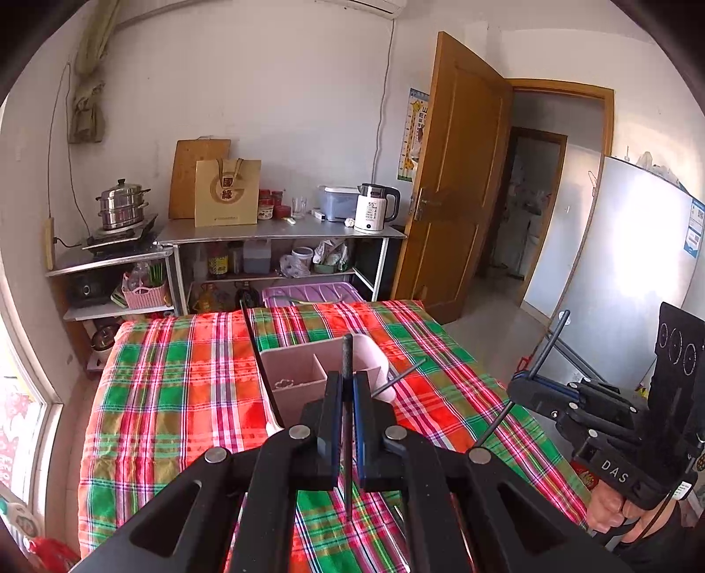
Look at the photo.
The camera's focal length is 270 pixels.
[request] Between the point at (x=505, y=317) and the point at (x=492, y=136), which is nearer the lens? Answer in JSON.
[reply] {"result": "point at (x=492, y=136)"}
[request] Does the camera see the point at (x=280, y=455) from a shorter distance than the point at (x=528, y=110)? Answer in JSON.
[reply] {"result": true}
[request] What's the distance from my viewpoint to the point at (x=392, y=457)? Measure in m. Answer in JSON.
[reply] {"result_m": 0.07}
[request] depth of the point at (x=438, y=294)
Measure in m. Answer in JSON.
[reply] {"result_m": 1.79}
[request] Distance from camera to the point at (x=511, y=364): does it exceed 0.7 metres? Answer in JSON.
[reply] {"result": true}
